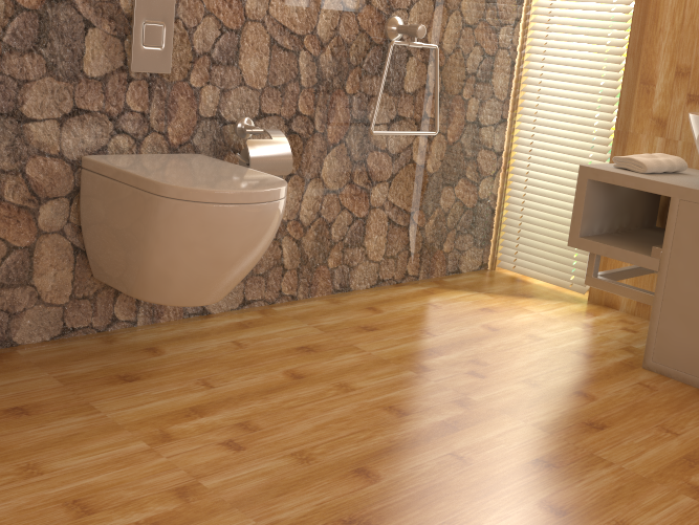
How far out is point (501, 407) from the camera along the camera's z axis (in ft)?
7.90

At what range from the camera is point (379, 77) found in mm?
3098

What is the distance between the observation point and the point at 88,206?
8.00 feet

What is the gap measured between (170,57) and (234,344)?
0.82 m

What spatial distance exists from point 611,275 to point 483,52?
991mm

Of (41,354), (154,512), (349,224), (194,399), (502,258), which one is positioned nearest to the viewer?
(154,512)

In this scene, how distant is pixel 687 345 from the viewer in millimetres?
2692

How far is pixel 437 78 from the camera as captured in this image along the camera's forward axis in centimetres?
312

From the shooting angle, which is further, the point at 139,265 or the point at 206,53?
the point at 206,53

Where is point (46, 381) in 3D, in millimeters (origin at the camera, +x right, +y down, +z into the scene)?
(-726, 285, 2295)

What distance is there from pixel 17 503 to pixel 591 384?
5.14 feet

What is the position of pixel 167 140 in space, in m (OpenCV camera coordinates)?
(-0.51, -0.34, 2.61)

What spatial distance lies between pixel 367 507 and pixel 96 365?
918 millimetres

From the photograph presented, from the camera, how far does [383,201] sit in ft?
10.7

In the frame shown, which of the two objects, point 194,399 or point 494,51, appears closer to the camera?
point 194,399

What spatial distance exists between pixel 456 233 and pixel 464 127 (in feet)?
1.36

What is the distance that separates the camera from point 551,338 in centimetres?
300

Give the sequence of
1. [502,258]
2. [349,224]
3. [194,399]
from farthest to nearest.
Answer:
[502,258] → [349,224] → [194,399]

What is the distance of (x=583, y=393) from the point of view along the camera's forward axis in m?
2.56

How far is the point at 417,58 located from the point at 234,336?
1183 mm

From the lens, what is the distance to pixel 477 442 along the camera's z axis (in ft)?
7.16

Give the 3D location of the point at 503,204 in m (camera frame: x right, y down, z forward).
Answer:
(0.63, -0.23, 3.75)
